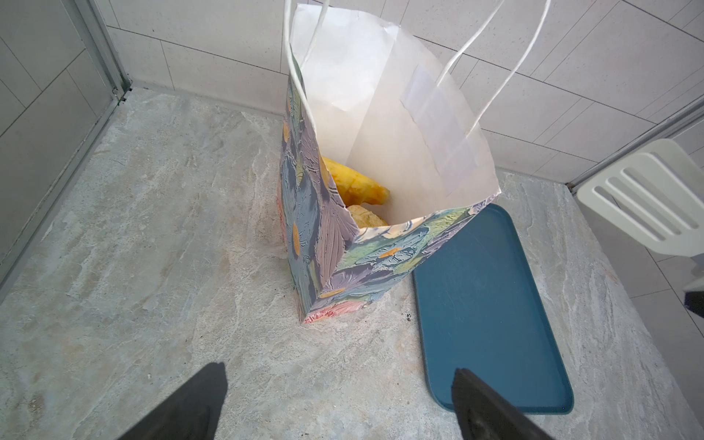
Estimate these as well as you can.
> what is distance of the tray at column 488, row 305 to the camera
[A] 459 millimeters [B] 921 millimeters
[A]
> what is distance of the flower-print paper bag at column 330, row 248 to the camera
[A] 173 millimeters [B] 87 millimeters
[A]
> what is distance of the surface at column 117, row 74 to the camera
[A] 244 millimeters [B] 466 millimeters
[B]
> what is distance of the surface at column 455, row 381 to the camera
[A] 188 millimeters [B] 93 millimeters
[B]
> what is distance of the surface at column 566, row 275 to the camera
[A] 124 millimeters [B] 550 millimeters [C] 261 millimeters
[B]
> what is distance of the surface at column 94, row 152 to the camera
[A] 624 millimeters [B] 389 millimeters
[B]
